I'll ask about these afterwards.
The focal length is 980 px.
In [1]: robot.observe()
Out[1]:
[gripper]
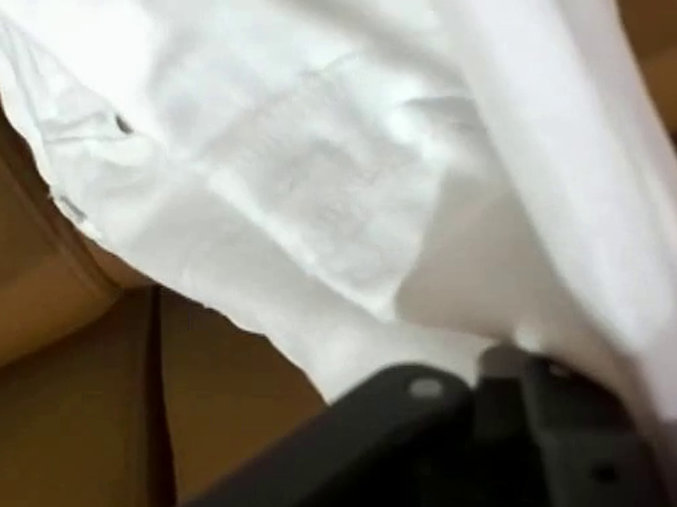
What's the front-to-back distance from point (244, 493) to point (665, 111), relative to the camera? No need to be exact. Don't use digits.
four hundred sixty-four millimetres
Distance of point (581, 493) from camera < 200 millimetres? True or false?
true
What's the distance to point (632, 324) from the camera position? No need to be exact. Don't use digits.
one hundred nineteen millimetres
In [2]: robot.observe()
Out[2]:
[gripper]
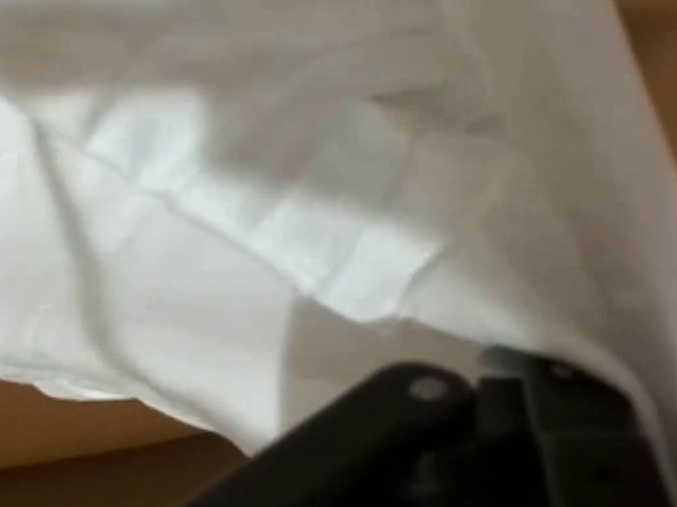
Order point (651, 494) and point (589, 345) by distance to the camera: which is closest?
point (651, 494)
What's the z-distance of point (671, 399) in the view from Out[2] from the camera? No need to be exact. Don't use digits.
one hundred twenty-four millimetres
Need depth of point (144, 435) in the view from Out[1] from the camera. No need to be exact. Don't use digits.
five hundred seventy-three millimetres
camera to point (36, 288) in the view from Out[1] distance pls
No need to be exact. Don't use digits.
five hundred eighty-four millimetres
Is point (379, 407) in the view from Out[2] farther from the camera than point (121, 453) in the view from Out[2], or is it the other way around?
point (121, 453) in the view from Out[2]
